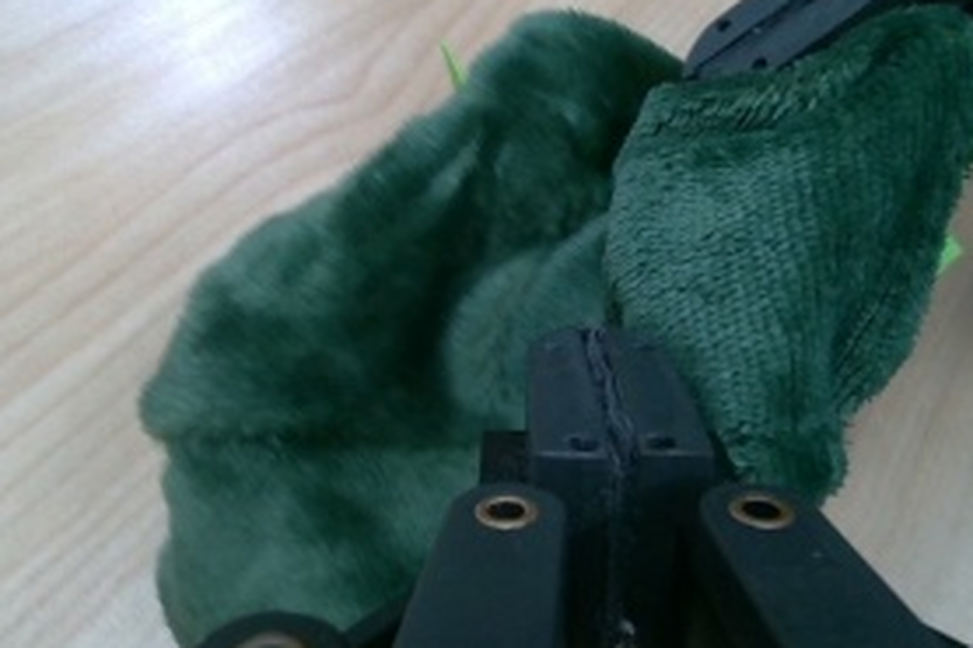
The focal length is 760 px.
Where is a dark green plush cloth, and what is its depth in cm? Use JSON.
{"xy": [715, 215], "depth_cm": 10.2}
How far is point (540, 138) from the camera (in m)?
0.17
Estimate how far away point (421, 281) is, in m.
0.15
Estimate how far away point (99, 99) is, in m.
0.23
